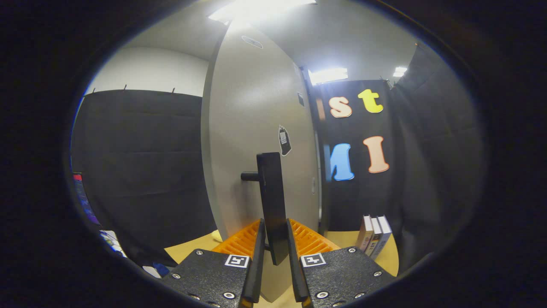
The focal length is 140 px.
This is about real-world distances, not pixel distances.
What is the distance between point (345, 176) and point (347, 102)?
0.686m

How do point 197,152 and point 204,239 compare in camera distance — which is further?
point 197,152

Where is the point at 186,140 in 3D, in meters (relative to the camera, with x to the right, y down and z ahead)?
(-0.825, -0.203, 1.070)

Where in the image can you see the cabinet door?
(252,141)

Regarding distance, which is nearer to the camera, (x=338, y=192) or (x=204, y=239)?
(x=204, y=239)

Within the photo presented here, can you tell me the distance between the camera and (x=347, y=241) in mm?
588

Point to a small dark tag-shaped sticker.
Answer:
(284,140)

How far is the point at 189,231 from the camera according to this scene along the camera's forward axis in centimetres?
88.7

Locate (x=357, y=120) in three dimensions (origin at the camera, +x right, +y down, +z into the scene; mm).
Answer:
(622, -345, 925)

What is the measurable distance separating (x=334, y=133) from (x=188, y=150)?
4.105 feet

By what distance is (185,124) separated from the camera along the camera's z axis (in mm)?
1076

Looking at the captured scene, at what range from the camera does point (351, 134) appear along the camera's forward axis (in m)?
0.944

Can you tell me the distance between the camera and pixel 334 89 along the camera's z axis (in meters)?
1.022

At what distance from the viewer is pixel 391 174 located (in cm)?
75.6

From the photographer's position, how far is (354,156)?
915 mm

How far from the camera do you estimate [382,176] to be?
0.793 m

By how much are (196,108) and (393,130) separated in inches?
71.12

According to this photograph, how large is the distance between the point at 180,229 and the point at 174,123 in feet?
3.510
